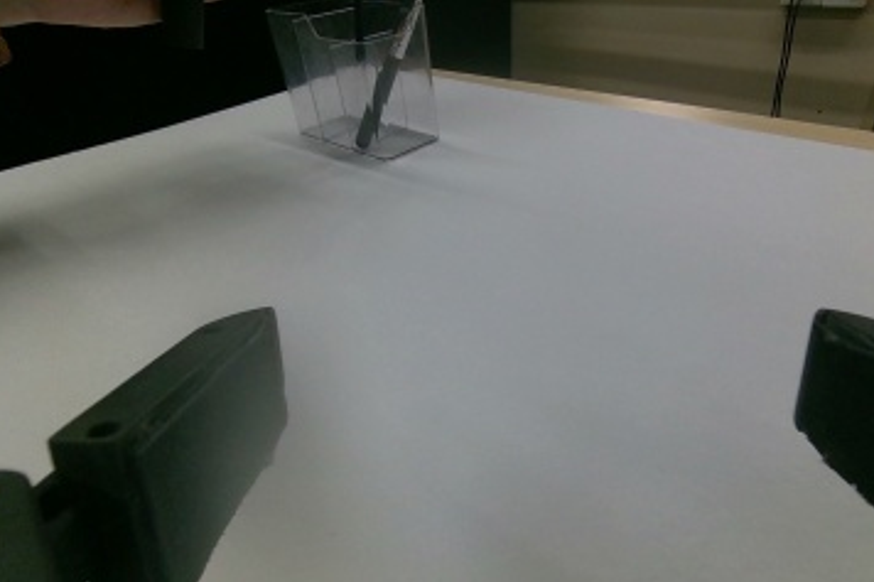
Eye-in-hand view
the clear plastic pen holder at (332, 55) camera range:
381 mm.
